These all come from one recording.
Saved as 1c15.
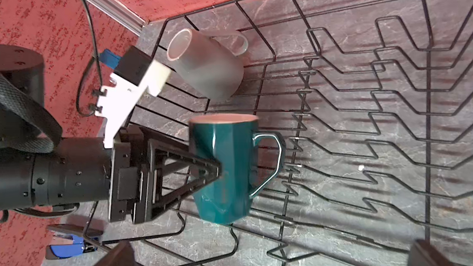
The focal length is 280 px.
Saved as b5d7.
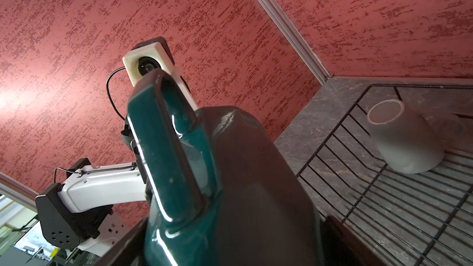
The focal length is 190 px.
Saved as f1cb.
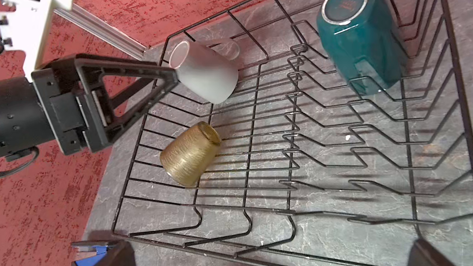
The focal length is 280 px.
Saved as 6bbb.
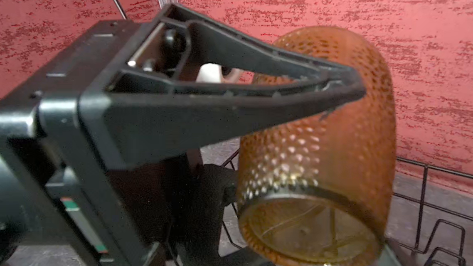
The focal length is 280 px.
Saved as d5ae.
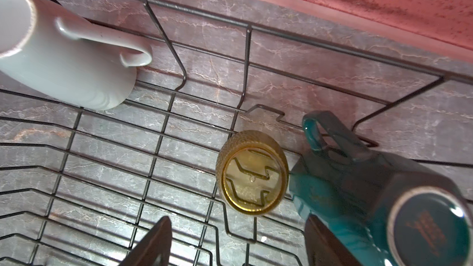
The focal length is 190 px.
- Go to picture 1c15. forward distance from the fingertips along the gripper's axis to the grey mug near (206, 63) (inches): 13
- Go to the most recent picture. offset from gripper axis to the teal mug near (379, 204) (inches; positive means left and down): (-3, 0)
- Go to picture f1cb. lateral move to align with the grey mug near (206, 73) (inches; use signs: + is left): 4
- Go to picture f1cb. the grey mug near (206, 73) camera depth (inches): 18
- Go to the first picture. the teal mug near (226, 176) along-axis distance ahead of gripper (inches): 7
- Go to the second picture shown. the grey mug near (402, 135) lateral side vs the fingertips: right
